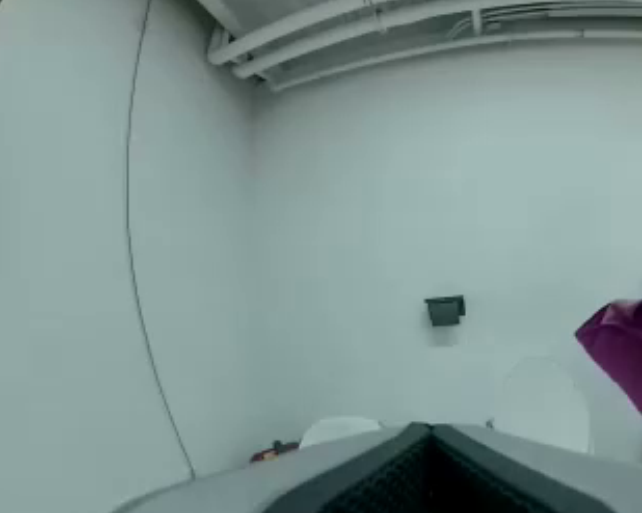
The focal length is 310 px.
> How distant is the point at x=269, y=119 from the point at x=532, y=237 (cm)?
I get 180.4 cm.
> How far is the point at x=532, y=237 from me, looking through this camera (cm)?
It's about 123.9 cm away.
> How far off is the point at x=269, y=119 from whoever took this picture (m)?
The depth is 2.109 m.
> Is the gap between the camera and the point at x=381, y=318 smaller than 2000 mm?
yes
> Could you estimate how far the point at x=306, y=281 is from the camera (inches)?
The camera is 70.8 in from the point at x=306, y=281.
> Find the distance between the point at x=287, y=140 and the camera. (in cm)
I'd estimate 200.1 cm.
